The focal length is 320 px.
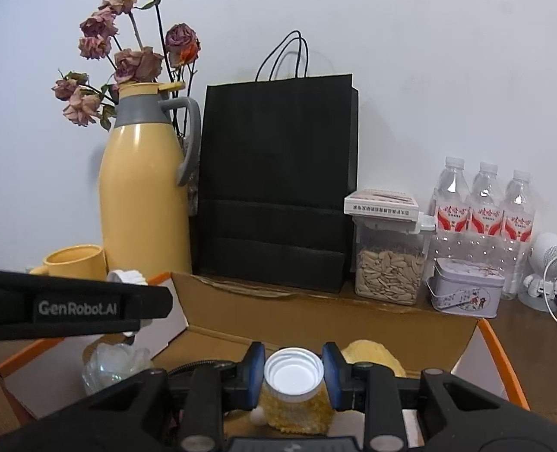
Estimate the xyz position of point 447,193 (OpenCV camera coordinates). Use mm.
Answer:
(272, -62, 469)

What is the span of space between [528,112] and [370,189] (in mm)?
339

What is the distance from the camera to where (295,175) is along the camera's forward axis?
18.60 inches

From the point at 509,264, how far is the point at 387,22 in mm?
475

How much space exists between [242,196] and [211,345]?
0.852 feet

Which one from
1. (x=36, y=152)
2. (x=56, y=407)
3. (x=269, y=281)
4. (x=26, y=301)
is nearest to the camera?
(x=26, y=301)

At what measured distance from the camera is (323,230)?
46.6 centimetres

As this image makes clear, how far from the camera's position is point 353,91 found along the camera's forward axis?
429 millimetres

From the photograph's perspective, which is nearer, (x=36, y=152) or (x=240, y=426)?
(x=240, y=426)

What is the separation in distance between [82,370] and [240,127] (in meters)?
0.41

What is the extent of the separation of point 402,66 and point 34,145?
1.13m

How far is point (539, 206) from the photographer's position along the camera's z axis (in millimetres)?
437

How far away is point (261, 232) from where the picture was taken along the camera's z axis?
0.50 m

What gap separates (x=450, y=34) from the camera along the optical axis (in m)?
0.44

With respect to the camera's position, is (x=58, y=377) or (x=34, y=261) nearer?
(x=58, y=377)

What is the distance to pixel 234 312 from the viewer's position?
12.70 inches

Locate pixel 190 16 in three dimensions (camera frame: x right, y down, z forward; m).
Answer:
(-0.199, -0.482, 0.595)

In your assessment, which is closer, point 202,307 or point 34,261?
point 202,307

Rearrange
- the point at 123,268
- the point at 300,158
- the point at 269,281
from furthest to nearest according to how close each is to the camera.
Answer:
the point at 269,281
the point at 300,158
the point at 123,268

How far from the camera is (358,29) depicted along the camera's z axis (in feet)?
1.63

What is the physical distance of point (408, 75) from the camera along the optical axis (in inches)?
19.11

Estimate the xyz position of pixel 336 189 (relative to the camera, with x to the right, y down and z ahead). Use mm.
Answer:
(82, -53, 450)

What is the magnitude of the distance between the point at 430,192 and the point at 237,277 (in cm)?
36.2
